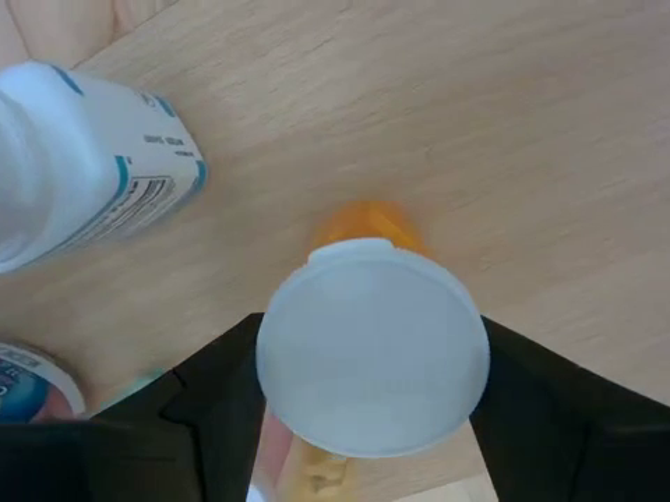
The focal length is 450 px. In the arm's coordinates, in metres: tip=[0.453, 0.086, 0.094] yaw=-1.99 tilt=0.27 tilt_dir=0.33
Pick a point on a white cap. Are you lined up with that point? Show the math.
White cap: at (373, 346)
Spot straight below the gripper: (358, 334)
Error right in the picture ≈ 0.005 m
Error up in the picture ≈ 0.007 m (measured in the arm's xy plane; from this camera angle, the point appears below the landing spot)
Picture right, in the arm's axes = (cos(yaw), sin(yaw)) = (cos(-1.99), sin(-1.99)) = (-0.407, -0.913)
Picture up, in the arm's axes = (-sin(yaw), cos(yaw)) = (0.913, -0.407)
Move = error right * picture right + error up * picture up = 0.005 * (-0.407, -0.913) + 0.007 * (0.913, -0.407) = (0.004, -0.007) m
Target = tip + move = (0.453, 0.086) + (0.004, -0.007) = (0.457, 0.079) m
Length of the move = sqrt(0.004^2 + (-0.007)^2) = 0.008 m
Lined up (within 0.02 m)? 0.008 < 0.02, so yes
